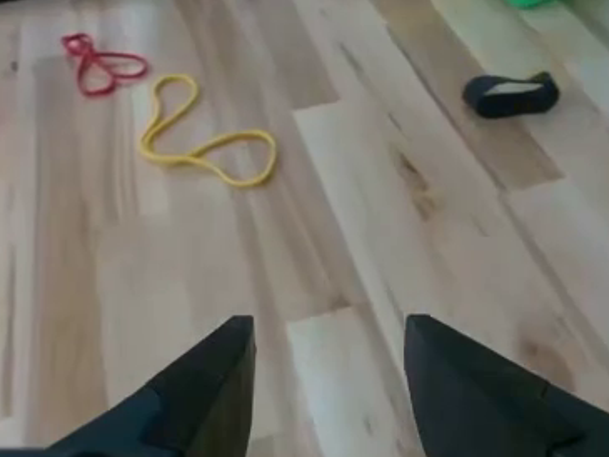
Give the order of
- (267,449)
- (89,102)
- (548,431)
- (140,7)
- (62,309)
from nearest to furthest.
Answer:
(548,431) < (267,449) < (62,309) < (89,102) < (140,7)

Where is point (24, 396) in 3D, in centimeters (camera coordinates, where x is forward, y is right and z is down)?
(24.3, -13.1, 7.8)

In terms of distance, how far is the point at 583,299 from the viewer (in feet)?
0.871

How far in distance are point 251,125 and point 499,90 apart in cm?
15.3

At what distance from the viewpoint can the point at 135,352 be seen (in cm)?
25.5

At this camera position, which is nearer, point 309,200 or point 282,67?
point 309,200

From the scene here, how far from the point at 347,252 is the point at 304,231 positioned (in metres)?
0.027

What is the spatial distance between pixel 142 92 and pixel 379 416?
0.856 feet

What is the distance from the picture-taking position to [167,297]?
272mm

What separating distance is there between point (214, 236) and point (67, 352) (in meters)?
0.095

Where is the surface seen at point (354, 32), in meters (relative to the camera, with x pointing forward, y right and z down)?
(0.396, 0.036, -0.141)

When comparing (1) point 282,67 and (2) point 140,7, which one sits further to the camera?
(2) point 140,7

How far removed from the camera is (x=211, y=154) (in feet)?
1.084

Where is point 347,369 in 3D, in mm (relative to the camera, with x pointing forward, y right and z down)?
(248, 20, 65)

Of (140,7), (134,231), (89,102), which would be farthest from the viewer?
(140,7)

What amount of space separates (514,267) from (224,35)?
0.262 meters

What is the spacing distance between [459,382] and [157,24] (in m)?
0.399

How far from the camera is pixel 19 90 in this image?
372mm

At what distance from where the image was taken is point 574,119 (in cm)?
33.7

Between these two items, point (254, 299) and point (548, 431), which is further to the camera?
point (254, 299)

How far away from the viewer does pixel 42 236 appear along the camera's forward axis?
11.72 inches

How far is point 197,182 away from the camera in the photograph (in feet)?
1.040

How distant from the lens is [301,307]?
0.876 ft
